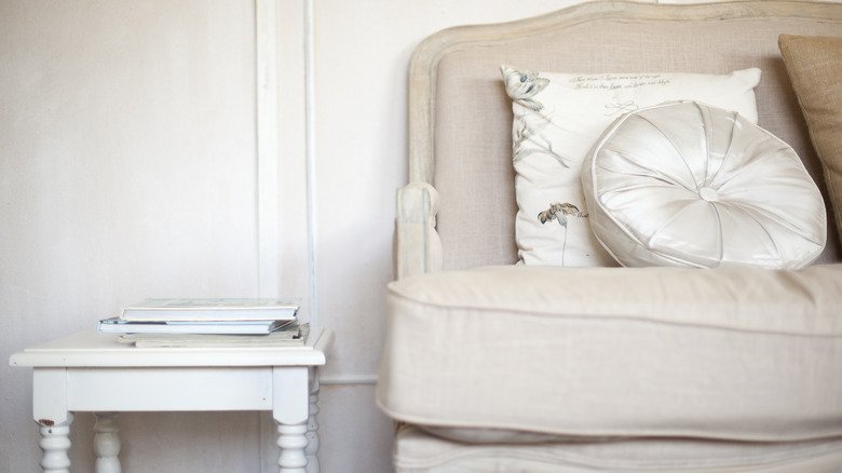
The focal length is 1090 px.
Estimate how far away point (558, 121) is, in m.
1.865
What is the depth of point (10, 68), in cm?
209.2
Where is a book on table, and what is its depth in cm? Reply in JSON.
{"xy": [190, 326], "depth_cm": 164.5}
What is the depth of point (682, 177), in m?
1.679
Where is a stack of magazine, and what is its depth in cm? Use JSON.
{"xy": [206, 321], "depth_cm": 164.9}
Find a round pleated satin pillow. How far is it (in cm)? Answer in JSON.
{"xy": [701, 192], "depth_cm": 166.8}
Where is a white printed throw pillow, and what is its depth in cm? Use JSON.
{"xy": [570, 139], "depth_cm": 185.1}
